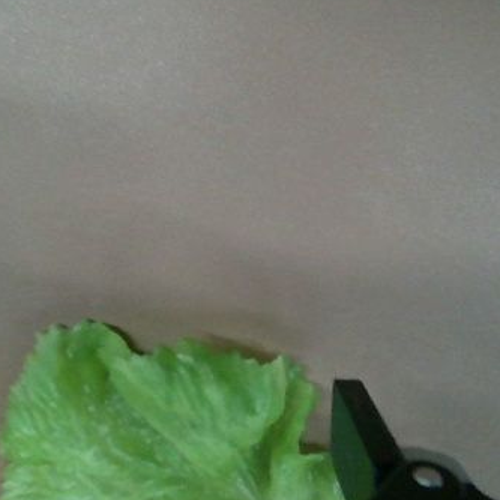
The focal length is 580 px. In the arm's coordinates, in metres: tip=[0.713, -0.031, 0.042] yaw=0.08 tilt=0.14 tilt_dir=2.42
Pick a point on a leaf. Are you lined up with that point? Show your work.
Leaf: pixel (168, 442)
Where the gripper would land: (177, 367)
Gap right in the picture: about -0.005 m
Gap up in the picture: about -0.030 m
Picture right, in the arm's axes = (cos(yaw), sin(yaw)) = (cos(0.08), sin(0.08)) = (0.997, 0.080)
Picture up, in the arm's axes = (-sin(yaw), cos(yaw)) = (-0.080, 0.997)
Move = gap right * picture right + gap up * picture up = -0.005 * (0.997, 0.080) + (-0.030) * (-0.080, 0.997) = (-0.003, -0.030) m
New position = tip + move = (0.713, -0.031) + (-0.003, -0.030) = (0.710, -0.061) m
Length of the move = sqrt((-0.003)^2 + (-0.030)^2) = 0.030 m
Lined up (within 0.02 m)? 0.030 >= 0.02, so no
